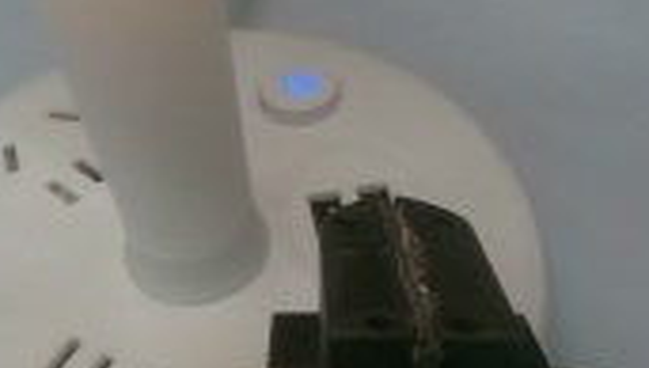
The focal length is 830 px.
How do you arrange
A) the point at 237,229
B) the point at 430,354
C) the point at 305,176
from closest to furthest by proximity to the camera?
the point at 430,354
the point at 237,229
the point at 305,176

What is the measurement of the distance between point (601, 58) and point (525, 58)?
19 mm

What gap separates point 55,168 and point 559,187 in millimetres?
106

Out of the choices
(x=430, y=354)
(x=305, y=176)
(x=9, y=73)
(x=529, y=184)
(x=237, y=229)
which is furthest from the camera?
(x=9, y=73)

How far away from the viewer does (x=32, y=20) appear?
0.742 feet

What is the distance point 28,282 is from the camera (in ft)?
0.436

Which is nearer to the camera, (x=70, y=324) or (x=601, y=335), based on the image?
(x=70, y=324)

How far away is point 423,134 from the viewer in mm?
153

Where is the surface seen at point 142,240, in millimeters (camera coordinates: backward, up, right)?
(-124, -9, -27)

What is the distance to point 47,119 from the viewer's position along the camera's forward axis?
15.8cm

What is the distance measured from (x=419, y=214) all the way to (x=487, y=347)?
0.125ft

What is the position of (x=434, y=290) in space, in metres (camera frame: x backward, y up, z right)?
(-0.089, -0.012, 0.012)

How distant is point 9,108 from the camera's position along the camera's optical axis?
160mm

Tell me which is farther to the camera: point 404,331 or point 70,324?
point 70,324

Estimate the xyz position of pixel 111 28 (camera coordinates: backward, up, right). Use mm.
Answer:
(-91, 17, -23)

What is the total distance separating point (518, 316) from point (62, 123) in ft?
0.339

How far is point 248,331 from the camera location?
12.6 cm

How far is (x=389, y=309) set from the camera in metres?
0.084

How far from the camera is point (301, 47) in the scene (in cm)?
17.1

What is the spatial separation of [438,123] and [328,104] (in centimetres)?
2.1

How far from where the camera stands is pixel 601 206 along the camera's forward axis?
17.9 cm

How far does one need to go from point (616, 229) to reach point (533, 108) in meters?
0.039

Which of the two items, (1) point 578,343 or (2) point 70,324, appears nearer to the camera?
(2) point 70,324
